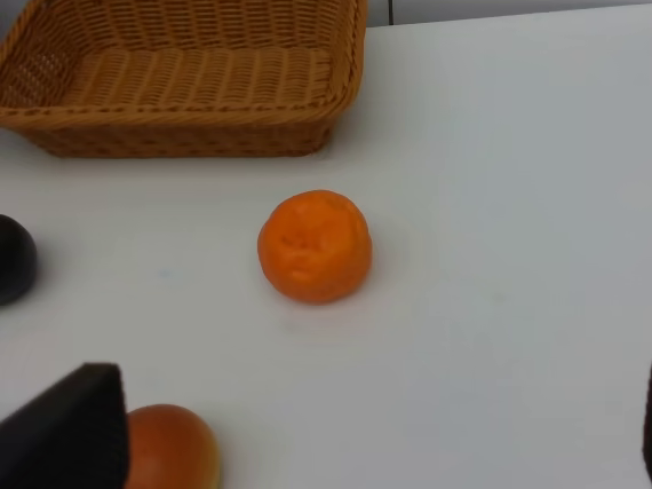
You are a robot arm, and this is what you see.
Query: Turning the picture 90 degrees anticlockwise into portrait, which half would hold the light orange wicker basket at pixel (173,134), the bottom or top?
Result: Bottom.
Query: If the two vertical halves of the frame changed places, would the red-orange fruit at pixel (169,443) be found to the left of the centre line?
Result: No.
